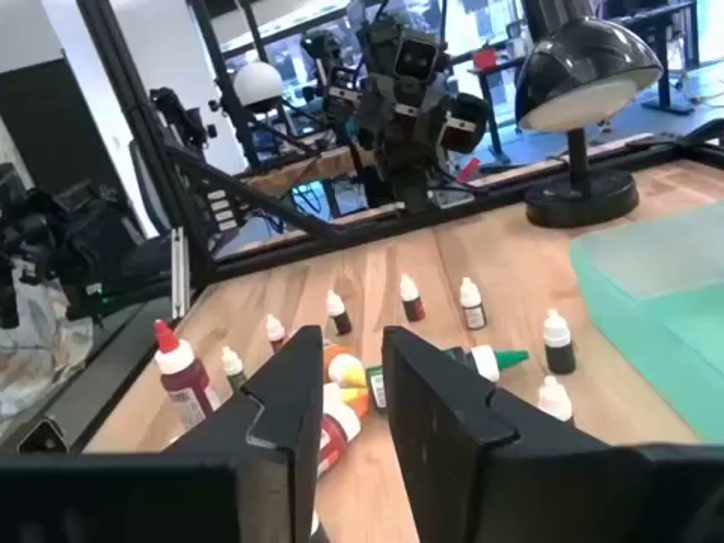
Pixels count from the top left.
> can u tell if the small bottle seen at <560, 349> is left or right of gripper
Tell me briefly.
Right, judging by the image.
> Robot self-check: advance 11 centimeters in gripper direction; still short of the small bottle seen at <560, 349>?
yep
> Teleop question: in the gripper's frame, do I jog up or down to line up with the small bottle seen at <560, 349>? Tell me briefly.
Move the gripper down.
